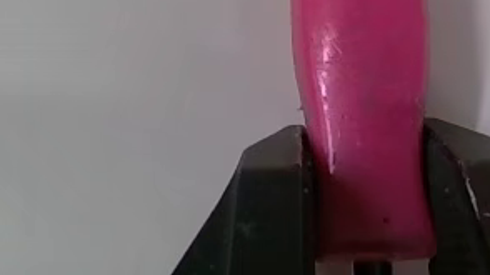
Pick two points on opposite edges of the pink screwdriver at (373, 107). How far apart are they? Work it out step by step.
True size ≈ 1.7 cm
Edge pixels: (304, 110), (422, 106)
Apparent size = √((422 − 304)² + (110 − 106)²) = 118 px
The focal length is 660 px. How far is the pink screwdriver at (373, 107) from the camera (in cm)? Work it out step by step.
Distance from the camera = focal length × true size ÷ apparent size = 660 × 1.7 ÷ 118 = 9.5 cm
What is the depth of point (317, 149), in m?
0.089
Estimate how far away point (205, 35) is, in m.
0.107
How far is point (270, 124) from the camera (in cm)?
10.0
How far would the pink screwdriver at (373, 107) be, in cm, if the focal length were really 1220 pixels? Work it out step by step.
Distance from the camera = focal length × true size ÷ apparent size = 1220 × 1.7 ÷ 118 = 17.6 cm
